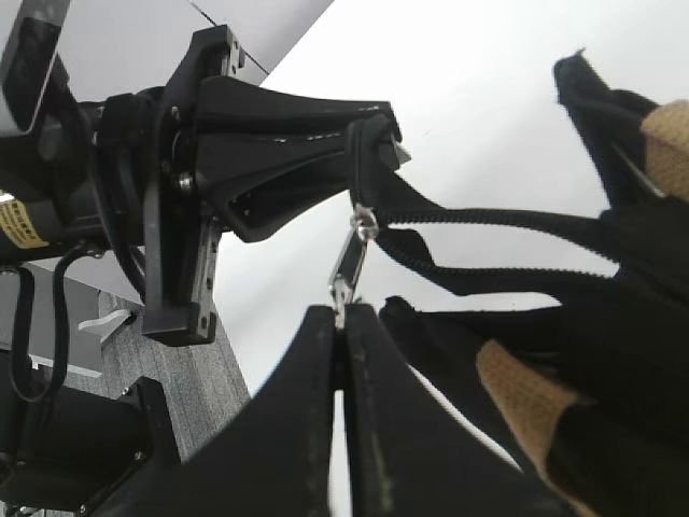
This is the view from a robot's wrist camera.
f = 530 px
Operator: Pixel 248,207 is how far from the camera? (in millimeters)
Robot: about 213 mm
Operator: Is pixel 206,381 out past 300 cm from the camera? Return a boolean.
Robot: false
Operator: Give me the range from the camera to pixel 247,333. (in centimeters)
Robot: about 47.9 cm
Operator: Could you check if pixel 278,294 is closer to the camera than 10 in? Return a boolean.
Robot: false
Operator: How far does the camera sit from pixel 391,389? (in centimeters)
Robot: about 8.3 cm
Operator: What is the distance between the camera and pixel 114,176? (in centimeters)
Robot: about 20.1 cm
